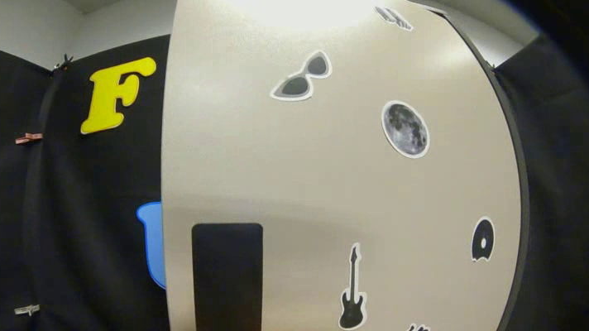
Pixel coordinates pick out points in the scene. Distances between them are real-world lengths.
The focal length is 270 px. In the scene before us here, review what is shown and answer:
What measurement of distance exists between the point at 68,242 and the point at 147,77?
699mm

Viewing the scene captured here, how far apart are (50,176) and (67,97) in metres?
0.38

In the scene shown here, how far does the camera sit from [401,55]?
0.562 feet

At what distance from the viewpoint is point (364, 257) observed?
5.24 inches

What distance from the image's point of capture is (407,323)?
0.13 meters

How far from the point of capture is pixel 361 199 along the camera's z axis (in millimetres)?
140

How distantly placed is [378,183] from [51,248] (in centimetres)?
98.4

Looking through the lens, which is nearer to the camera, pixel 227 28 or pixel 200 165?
pixel 200 165

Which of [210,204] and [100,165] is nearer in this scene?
[210,204]

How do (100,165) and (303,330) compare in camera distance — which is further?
(100,165)

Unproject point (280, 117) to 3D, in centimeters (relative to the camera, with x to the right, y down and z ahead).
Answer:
(-0.6, -3.0, 14.6)

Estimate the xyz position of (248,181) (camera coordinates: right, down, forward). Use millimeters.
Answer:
(-24, 9, 135)

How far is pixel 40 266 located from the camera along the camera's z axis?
1.718 ft

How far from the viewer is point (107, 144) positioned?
69.8 cm

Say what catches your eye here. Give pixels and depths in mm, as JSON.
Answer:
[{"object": "cabinet door", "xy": [326, 211], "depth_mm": 136}]

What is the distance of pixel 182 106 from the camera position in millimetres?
141

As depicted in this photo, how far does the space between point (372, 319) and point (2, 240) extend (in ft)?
3.39

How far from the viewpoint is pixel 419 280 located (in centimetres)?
13.4
